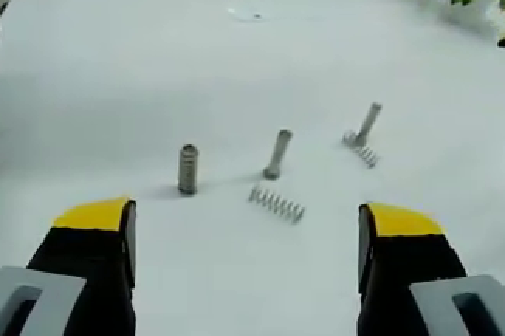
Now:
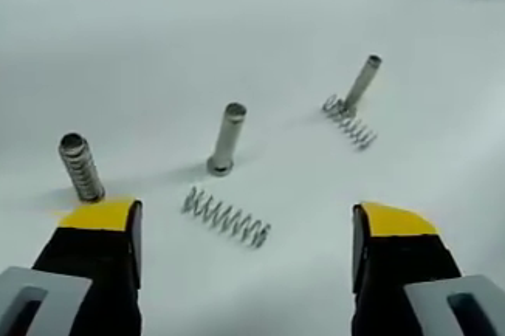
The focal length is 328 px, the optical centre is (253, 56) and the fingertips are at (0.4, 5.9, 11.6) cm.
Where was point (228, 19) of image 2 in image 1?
[275, 75]
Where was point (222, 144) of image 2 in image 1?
[275, 158]
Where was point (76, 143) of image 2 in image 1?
[191, 150]
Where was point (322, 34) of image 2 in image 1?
[346, 86]
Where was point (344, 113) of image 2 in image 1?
[357, 143]
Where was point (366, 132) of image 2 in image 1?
[372, 155]
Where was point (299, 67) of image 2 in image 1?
[327, 110]
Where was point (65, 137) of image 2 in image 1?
[184, 146]
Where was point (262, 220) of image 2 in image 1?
[300, 205]
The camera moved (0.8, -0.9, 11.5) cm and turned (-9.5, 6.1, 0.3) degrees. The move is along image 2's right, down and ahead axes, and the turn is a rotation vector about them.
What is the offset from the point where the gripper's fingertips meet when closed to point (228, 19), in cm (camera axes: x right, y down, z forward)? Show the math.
In image 1: (275, 75)
Lens distortion: too large to triangulate
Depth by eye: about 33.8 cm
Right of the camera = (x - centre x) * depth / focal length = (228 - 253) * 33.8 / 328 = -2.6 cm
Down from the camera = (y - centre y) * depth / focal length = (19 - 56) * 33.8 / 328 = -3.8 cm
Offset = (right, down, depth) - fingertips = (-2.6, -3.8, 33.8) - (0.4, 5.9, 11.6) = (-3.0, -9.7, 22.2) cm
Between the fingers? no
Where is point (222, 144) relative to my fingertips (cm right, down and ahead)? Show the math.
In image 1: (275, 158)
Lens distortion: small
Without the rotation = (275, 158) rotated by (9.5, -6.1, -0.3) degrees = (240, 101)
Disparity in y = 101 - 144 = -43 px
Pixels from centre = 101 - 56 = 45 px
Depth = (focal length * move down - pixels from centre * move ahead) / disparity = (328 * (-0.9) - 45 * 11.5) / (-43) = (-295.2 - 517.5) / (-43) = -812.7 / (-43) = 18.9 cm
Right of the camera = (x - centre x) * depth / focal length = (222 - 253) * 18.9 / 328 = -1.8 cm
Down from the camera = (y - centre y) * depth / focal length = (144 - 56) * 18.9 / 328 = 5.1 cm
Offset = (right, down, depth) - fingertips = (-1.8, 5.1, 18.9) - (0.4, 5.9, 11.6) = (-2.2, -0.8, 7.3) cm
Between the fingers? no
